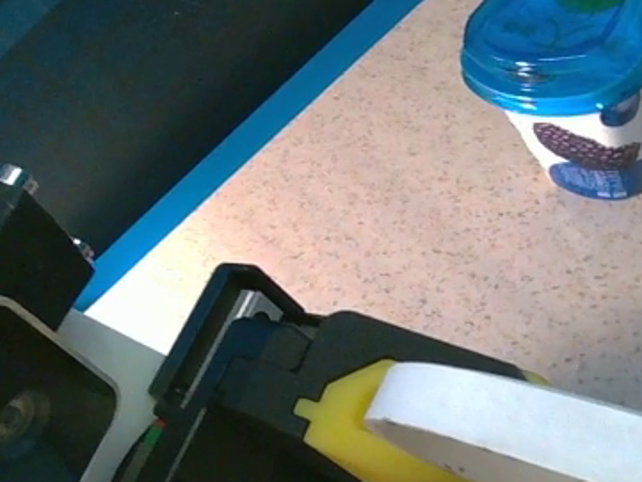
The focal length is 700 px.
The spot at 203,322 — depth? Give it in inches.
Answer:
5.7 in
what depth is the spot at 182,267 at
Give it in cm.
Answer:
55.4 cm
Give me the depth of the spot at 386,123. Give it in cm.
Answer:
52.4 cm
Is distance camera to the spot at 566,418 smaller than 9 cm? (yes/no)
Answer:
Yes
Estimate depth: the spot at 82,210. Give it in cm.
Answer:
62.1 cm
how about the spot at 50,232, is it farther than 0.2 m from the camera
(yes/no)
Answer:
No
